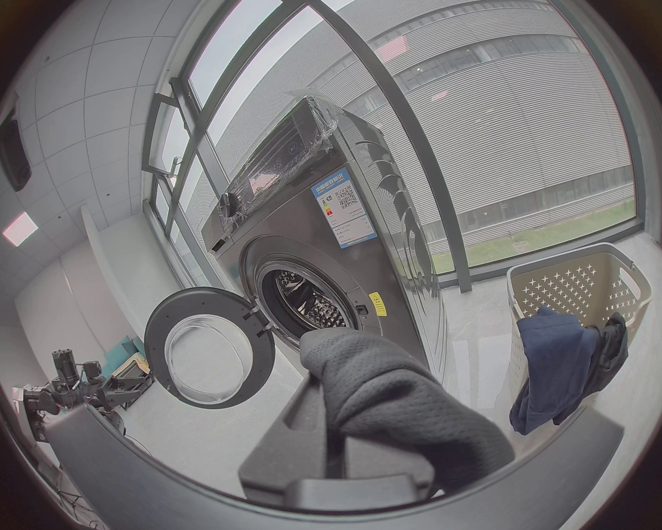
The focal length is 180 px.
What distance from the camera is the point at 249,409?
753mm

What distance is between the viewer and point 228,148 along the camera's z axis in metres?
1.268

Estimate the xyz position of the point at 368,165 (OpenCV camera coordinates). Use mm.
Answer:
(64, -170, 281)

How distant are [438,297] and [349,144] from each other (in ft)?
1.710

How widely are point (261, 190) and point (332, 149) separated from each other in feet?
0.512

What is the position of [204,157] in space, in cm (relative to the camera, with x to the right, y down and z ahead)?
(-113.8, -96.4, 127.6)

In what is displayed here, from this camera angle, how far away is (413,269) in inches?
13.49

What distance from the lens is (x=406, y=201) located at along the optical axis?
463mm

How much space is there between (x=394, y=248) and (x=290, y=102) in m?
1.204

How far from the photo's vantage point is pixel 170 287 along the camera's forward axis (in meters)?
2.849

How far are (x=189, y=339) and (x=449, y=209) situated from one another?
1112mm

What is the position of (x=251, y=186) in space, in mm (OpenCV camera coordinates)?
(-156, -154, 321)

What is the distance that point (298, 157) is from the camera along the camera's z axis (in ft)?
0.791

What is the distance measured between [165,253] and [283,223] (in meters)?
4.019

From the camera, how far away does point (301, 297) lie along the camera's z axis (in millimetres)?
762

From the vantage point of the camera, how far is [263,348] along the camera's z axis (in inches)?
22.32

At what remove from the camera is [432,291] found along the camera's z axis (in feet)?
1.523

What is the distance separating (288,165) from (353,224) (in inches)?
5.36

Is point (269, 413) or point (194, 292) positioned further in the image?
point (269, 413)

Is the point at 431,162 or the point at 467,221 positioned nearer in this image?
the point at 431,162

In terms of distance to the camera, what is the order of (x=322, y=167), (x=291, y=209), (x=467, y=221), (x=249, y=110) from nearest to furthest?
(x=322, y=167), (x=291, y=209), (x=467, y=221), (x=249, y=110)

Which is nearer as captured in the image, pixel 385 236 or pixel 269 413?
pixel 385 236

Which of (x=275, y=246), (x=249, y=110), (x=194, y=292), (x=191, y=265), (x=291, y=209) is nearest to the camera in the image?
(x=291, y=209)
